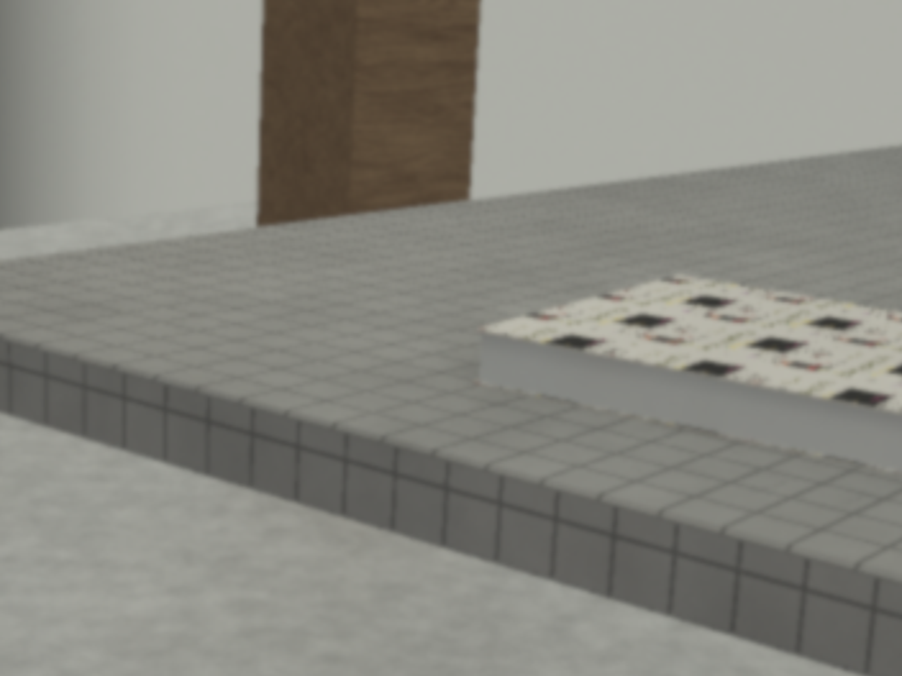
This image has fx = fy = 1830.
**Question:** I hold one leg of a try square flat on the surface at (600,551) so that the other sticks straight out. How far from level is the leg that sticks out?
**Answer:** Approximately 0°.

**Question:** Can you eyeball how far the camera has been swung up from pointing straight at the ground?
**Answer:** Approximately 77°.

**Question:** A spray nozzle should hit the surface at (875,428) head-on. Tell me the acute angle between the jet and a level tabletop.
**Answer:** Approximately 0°.

